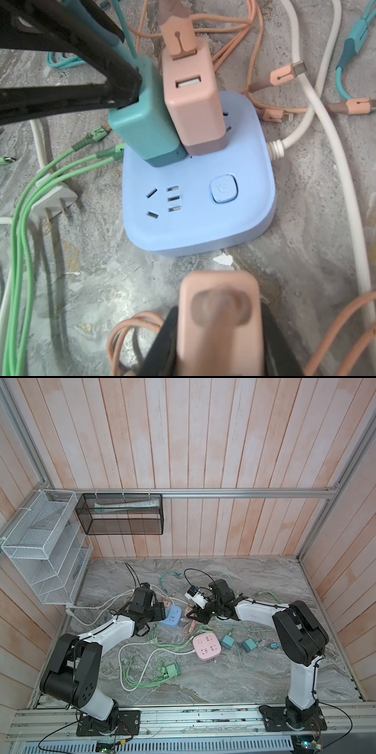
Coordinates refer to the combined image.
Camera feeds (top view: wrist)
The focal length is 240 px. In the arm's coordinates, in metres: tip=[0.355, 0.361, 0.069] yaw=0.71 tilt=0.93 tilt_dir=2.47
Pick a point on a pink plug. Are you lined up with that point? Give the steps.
Pink plug: at (222, 291)
Going straight down, the gripper lands at: (208, 318)
Offset right in the image ~ 0.010 m
Offset up in the image ~ 0.009 m
Image right, in the arm's axes = (cos(yaw), sin(yaw)) = (cos(0.71), sin(0.71)) = (0.758, 0.652)
Image up, in the arm's axes = (-sin(yaw), cos(yaw)) = (-0.652, 0.758)
Move = offset right * image right + offset up * image up = 0.010 * (0.758, 0.652) + 0.009 * (-0.652, 0.758) = (0.002, 0.013) m
New position = tip + move = (0.355, 0.361) + (0.002, 0.013) = (0.357, 0.374) m
Length of the move = sqrt(0.002**2 + 0.013**2) = 0.013 m
Lined up (within 0.02 m)? 0.013 < 0.02, so yes
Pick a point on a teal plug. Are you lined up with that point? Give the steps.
Teal plug: at (146, 123)
Going straight down, the gripper lands at: (208, 318)
Offset right in the image ~ -0.027 m
Offset up in the image ~ 0.080 m
Image right, in the arm's axes = (cos(yaw), sin(yaw)) = (cos(0.71), sin(0.71)) = (0.758, 0.652)
Image up, in the arm's axes = (-sin(yaw), cos(yaw)) = (-0.652, 0.758)
Move = offset right * image right + offset up * image up = -0.027 * (0.758, 0.652) + 0.080 * (-0.652, 0.758) = (-0.073, 0.043) m
New position = tip + move = (0.355, 0.361) + (-0.073, 0.043) = (0.282, 0.404) m
Length of the move = sqrt((-0.073)**2 + 0.043**2) = 0.085 m
Lined up (within 0.02 m)? 0.085 >= 0.02, so no
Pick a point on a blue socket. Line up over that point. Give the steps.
Blue socket: at (201, 212)
Going straight down, the gripper lands at: (208, 318)
Offset right in the image ~ -0.010 m
Offset up in the image ~ 0.048 m
Image right, in the arm's axes = (cos(yaw), sin(yaw)) = (cos(0.71), sin(0.71)) = (0.758, 0.652)
Image up, in the arm's axes = (-sin(yaw), cos(yaw)) = (-0.652, 0.758)
Move = offset right * image right + offset up * image up = -0.010 * (0.758, 0.652) + 0.048 * (-0.652, 0.758) = (-0.039, 0.030) m
New position = tip + move = (0.355, 0.361) + (-0.039, 0.030) = (0.316, 0.391) m
Length of the move = sqrt((-0.039)**2 + 0.030**2) = 0.049 m
Lined up before moving (within 0.02 m)? 0.049 >= 0.02, so no
